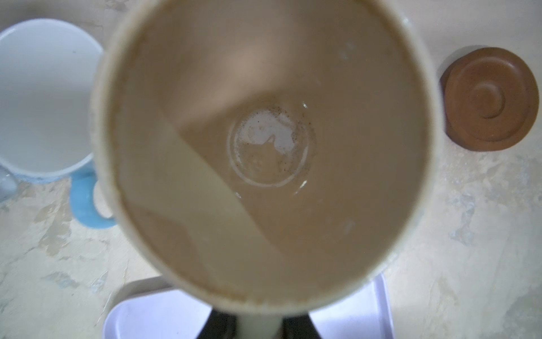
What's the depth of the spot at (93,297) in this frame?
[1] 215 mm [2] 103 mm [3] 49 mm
1
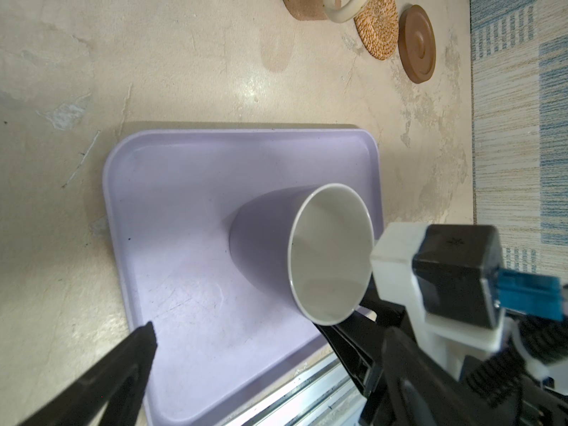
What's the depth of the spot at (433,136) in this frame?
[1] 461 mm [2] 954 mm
1
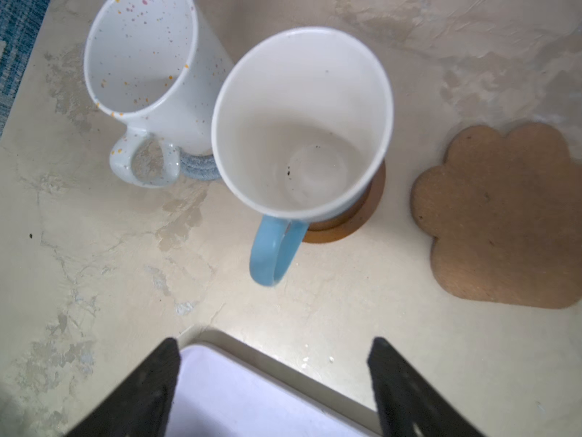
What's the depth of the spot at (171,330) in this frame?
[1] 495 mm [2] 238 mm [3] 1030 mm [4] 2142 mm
2
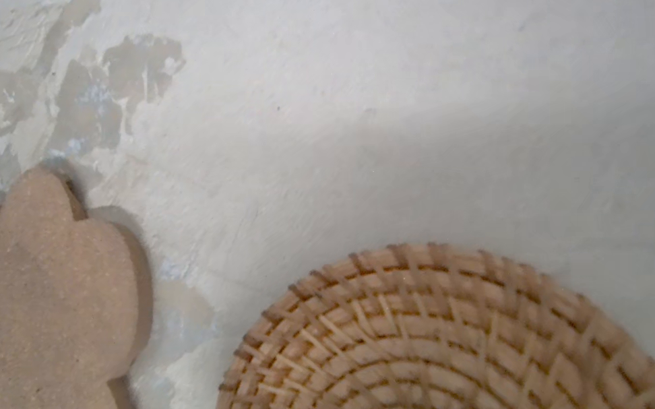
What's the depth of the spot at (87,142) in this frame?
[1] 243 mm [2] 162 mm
2
